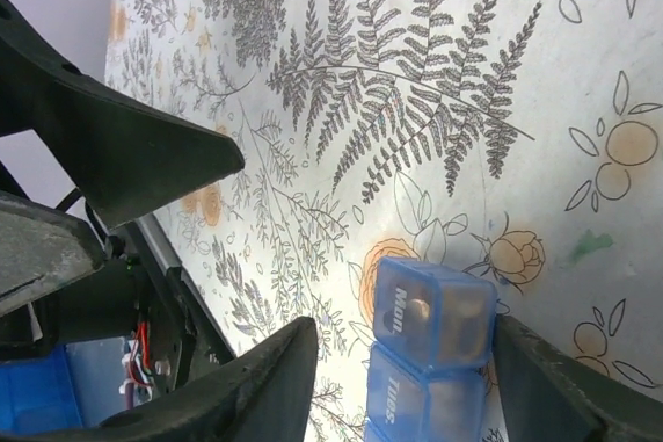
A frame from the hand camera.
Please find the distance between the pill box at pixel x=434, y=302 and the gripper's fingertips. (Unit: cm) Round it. around 2 centimeters
